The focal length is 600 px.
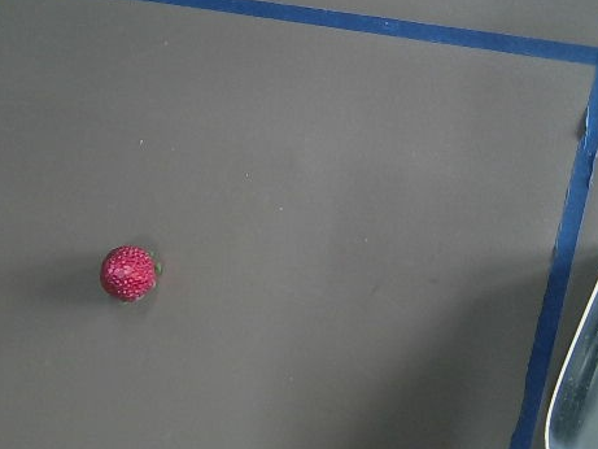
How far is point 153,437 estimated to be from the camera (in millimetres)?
352

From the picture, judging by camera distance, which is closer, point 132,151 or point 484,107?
point 484,107

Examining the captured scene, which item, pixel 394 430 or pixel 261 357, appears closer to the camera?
pixel 394 430

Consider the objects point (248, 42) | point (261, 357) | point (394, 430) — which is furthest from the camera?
point (248, 42)

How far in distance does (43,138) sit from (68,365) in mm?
147

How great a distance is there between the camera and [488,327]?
31.3 centimetres

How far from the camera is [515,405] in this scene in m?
0.304

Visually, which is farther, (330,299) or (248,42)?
(248,42)

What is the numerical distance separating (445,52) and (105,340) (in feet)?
0.864

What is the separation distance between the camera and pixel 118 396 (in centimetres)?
36.2

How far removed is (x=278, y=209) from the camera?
353 millimetres

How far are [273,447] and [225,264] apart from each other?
0.356 feet

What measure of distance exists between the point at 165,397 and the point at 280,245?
11.3cm

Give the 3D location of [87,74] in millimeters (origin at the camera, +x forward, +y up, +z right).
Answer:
(399, 97, -136)

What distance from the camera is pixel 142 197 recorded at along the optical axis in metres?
0.377

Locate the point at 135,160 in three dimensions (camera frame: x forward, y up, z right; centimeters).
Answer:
(38.2, 4.0, -10.2)

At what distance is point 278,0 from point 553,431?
0.937ft

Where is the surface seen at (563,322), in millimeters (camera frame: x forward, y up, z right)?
(304, -51, 138)

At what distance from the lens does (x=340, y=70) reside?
355mm

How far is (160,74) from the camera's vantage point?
38.6 cm

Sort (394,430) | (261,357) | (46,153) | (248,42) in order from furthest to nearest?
1. (46,153)
2. (248,42)
3. (261,357)
4. (394,430)

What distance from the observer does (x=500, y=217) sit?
1.050 ft

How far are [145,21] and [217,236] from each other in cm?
14.9
